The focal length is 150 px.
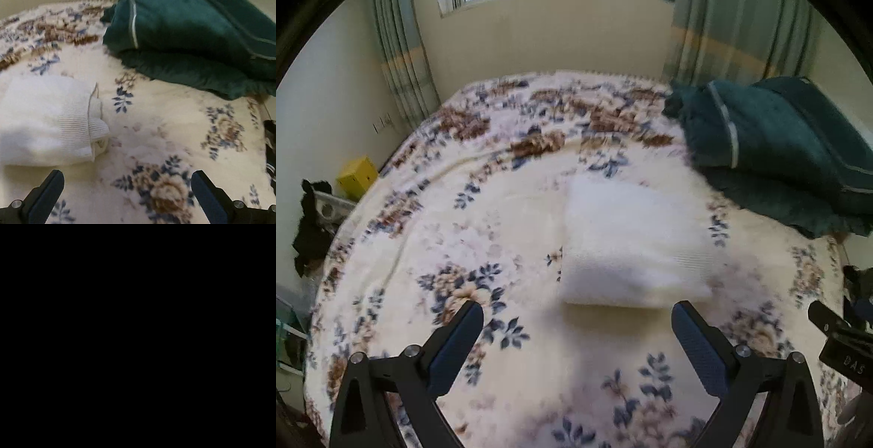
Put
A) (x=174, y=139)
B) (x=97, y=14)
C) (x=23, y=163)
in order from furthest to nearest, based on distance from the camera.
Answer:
(x=97, y=14)
(x=174, y=139)
(x=23, y=163)

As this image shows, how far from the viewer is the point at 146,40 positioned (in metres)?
0.380

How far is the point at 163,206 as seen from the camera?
244mm

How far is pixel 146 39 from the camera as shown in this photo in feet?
1.225

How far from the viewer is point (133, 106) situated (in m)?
0.351

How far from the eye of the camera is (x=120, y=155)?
0.285 metres

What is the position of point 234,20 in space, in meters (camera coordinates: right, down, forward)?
(0.270, -0.260, 0.307)

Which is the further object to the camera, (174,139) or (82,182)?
(174,139)

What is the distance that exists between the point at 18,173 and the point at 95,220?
0.176 m

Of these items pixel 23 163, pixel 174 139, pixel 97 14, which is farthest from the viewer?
pixel 97 14

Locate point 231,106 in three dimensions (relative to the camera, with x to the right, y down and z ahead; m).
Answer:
(0.303, -0.025, 0.434)

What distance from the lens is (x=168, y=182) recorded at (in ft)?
0.897

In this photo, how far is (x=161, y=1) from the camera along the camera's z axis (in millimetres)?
346

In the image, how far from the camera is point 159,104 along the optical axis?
1.212 feet

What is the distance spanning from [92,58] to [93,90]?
0.130 meters

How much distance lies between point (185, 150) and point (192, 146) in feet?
0.062

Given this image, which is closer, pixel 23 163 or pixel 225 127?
pixel 23 163

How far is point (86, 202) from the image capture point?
223 mm

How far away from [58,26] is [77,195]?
596 mm

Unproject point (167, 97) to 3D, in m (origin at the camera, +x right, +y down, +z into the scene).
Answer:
(0.074, -0.038, 0.388)

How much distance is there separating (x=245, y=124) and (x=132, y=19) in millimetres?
458

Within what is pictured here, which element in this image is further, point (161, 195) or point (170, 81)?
point (170, 81)

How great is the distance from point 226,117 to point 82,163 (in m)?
0.402
